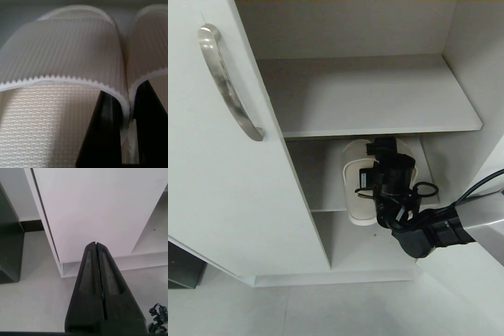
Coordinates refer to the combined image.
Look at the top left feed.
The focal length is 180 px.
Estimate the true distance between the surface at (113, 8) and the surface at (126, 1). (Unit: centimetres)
Best guess: 1.7 cm.
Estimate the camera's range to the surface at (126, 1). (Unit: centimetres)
Roughly 19.4 cm from the viewpoint.
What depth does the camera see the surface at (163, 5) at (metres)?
The camera is 0.169 m from the surface at (163, 5).
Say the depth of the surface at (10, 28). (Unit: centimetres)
Roughly 21.4 cm.
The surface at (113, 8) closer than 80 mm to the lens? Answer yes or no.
no
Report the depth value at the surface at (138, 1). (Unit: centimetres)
Estimated at 19.0 cm.
